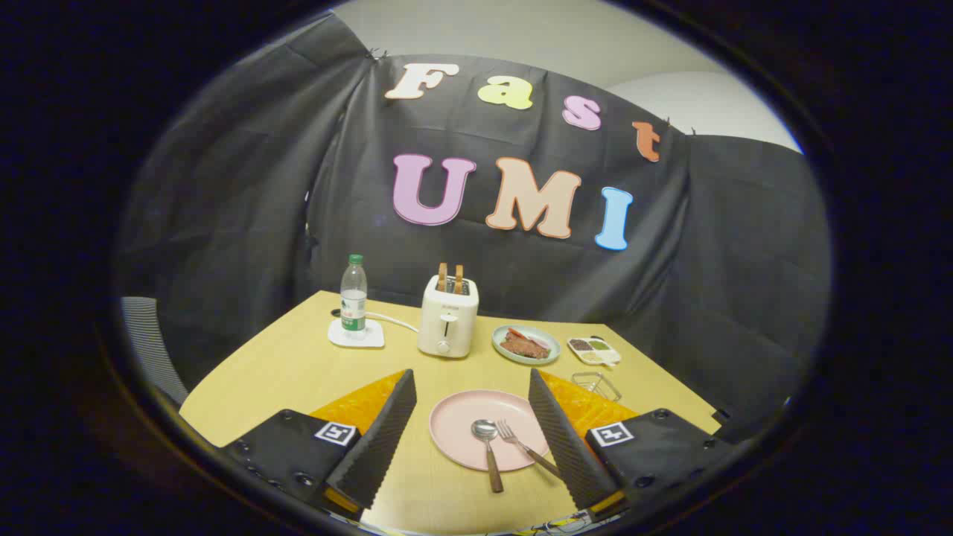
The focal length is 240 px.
Quick one: is the white toaster at 448,310 under 8 cm wide?
(A) No
(B) Yes
A
Could you figure out which of the white toaster at 448,310 and the fork at 504,429 is farther away?
(A) the fork
(B) the white toaster
B
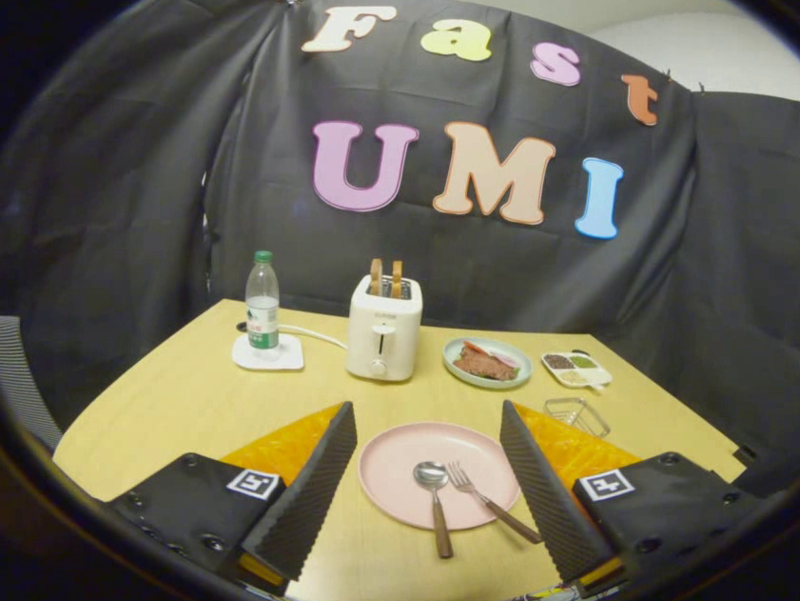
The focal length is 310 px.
Could you figure out which of the small dish at 448,350 and the fork at 460,480 is farther away?
(A) the fork
(B) the small dish
B
